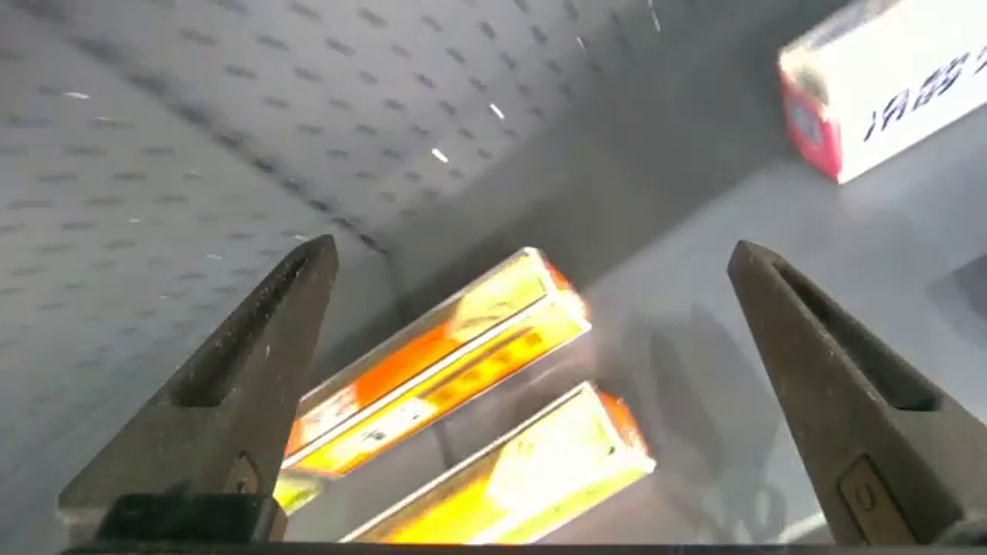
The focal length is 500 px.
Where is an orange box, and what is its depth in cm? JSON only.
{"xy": [512, 316], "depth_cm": 26.2}
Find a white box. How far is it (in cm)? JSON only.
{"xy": [882, 70], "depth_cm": 20.3}
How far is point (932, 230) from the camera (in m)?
0.220
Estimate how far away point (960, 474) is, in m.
0.067
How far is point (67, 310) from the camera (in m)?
0.341
